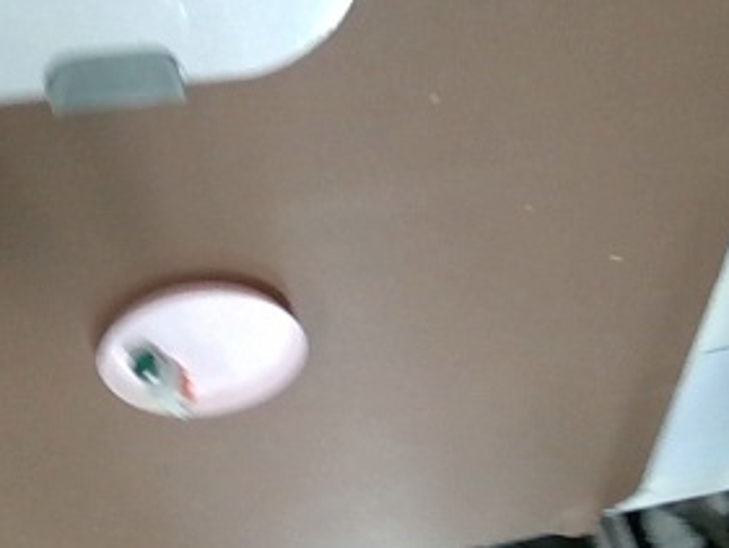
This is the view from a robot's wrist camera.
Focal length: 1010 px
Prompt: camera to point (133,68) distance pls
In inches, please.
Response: about 18.3 in

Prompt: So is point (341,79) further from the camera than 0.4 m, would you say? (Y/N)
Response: Y

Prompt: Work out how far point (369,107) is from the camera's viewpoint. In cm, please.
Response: about 72.9 cm

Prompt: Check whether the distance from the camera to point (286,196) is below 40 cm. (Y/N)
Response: N

